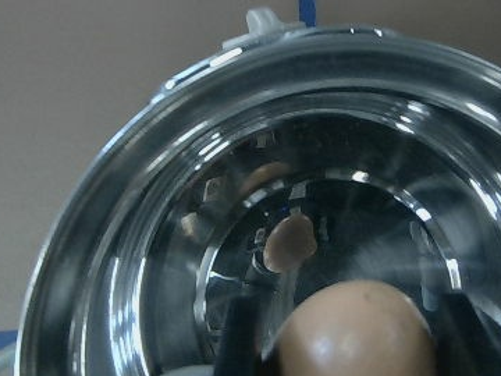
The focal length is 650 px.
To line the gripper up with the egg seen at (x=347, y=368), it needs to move 0.1 cm to the left.
